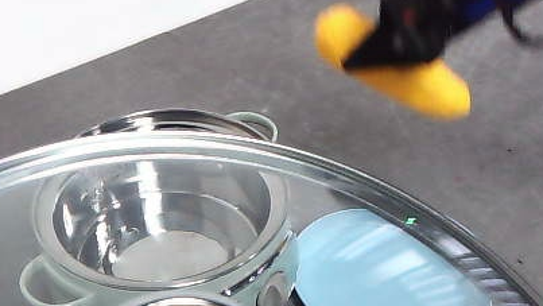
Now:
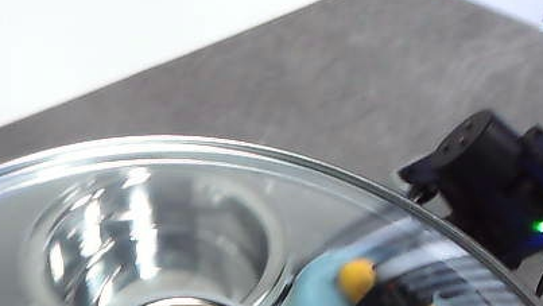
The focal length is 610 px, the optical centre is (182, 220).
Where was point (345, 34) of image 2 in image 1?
[352, 3]
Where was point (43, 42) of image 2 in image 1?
[52, 8]
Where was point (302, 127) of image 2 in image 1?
[307, 93]
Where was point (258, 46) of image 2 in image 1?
[264, 15]
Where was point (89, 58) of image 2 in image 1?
[97, 25]
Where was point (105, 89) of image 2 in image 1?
[113, 56]
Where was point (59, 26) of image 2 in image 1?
out of view
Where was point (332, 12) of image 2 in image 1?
out of view
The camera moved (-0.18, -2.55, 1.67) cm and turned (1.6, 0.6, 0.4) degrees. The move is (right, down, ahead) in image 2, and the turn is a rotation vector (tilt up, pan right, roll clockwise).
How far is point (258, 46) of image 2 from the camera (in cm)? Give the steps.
In image 1: (264, 15)
Lens distortion: small
With the camera's turn undone = (264, 15) rotated by (-1.6, -0.6, -0.4) degrees = (255, 34)
Shift in y = 34 - 46 = -12 px
Pixels from centre = 34 - 220 = -186 px
Depth = (focal length · move down - pixels from centre · move ahead) / shift = (610 · (-2.55) - (-186) · 1.67) / (-12) = (-1555.5 - (-310.62)) / (-12) = -1244.88 / (-12) = 103.7 cm
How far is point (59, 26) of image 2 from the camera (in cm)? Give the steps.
In image 1: out of view, so can't triangulate
Depth ≈ 88.9 cm
